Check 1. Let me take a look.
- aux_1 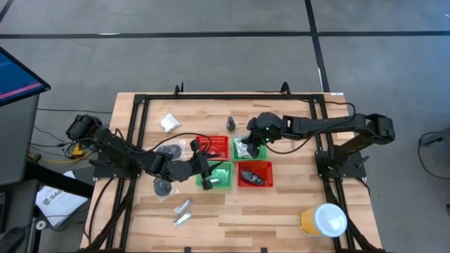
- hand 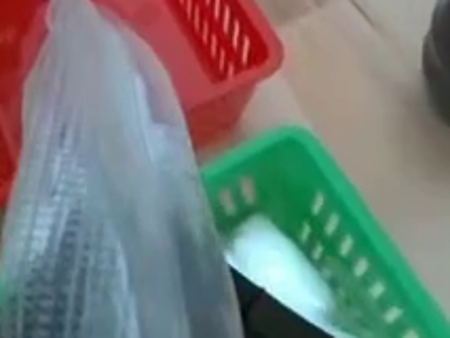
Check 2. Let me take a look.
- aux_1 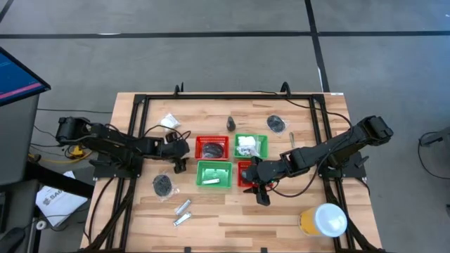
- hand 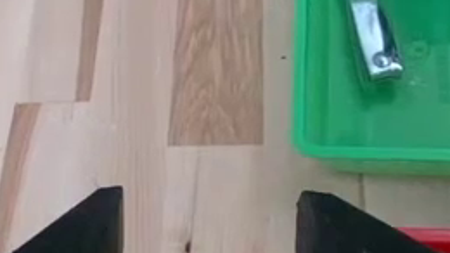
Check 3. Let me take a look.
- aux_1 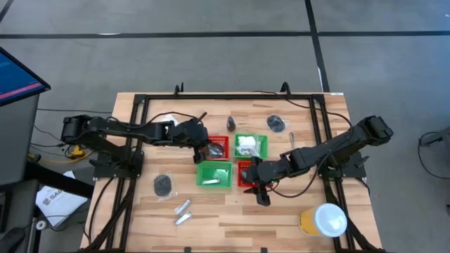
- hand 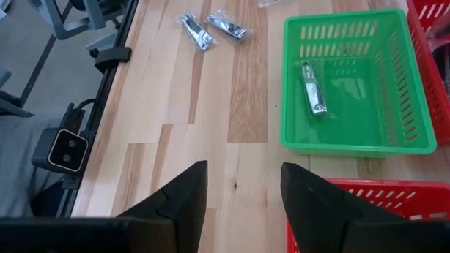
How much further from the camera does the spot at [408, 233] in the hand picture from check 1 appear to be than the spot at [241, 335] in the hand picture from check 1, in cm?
18
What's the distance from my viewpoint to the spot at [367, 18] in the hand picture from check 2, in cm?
28
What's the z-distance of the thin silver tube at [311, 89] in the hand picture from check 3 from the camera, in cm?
27
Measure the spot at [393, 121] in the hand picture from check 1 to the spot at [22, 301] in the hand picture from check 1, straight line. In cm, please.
21
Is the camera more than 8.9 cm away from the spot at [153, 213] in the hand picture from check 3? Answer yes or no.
No
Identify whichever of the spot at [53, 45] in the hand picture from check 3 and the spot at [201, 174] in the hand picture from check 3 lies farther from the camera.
spot at [53, 45] in the hand picture from check 3
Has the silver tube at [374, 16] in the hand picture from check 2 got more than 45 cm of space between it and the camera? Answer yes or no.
No
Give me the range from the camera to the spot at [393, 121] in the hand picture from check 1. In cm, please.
27
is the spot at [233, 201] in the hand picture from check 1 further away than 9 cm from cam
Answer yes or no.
Yes
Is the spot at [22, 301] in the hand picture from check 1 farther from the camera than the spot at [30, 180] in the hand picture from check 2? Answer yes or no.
No
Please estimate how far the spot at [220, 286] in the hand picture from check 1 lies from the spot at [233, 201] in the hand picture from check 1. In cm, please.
14
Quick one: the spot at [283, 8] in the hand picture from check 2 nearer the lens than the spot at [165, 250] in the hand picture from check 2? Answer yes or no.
No
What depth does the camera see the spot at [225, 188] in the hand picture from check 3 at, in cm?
25
